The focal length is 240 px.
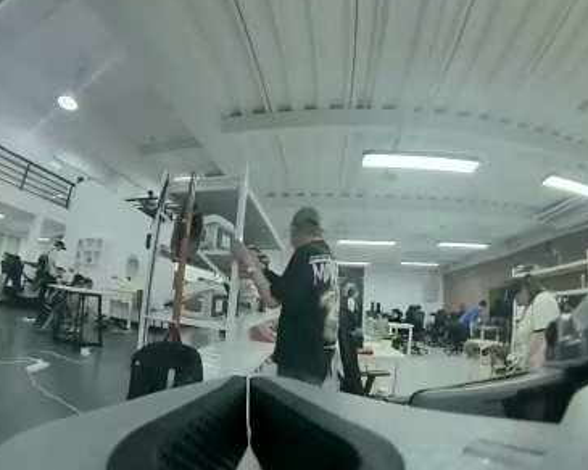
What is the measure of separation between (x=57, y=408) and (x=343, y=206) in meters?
4.26

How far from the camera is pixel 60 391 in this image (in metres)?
1.08

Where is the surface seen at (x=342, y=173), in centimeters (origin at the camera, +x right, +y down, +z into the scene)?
(66.7, -84.6, 334.0)

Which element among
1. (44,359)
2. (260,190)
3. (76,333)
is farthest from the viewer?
(260,190)

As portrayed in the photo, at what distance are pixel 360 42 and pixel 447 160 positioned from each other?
1.33 meters

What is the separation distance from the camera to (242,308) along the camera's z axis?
7.041 feet

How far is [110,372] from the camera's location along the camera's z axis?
175.1 cm

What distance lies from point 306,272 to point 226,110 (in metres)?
1.88

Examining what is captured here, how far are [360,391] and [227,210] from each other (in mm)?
1524

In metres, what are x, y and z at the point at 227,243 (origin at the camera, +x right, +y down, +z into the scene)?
(-0.430, 0.055, 1.548)

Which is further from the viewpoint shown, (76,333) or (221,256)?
(76,333)

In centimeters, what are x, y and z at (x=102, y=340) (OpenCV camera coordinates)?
(-257.5, 143.2, 247.5)

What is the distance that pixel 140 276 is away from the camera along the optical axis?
4443 millimetres

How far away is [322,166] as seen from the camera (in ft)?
10.52

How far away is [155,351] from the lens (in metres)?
0.73

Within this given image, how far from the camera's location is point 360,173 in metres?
3.32

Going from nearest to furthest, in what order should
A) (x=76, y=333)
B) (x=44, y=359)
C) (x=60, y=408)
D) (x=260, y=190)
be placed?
(x=60, y=408), (x=44, y=359), (x=76, y=333), (x=260, y=190)

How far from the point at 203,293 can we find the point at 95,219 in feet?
17.76

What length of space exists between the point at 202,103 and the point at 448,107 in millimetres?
2235

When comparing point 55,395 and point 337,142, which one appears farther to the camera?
point 337,142

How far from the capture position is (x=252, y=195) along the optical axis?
1569 mm

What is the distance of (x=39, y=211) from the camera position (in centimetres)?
377.5
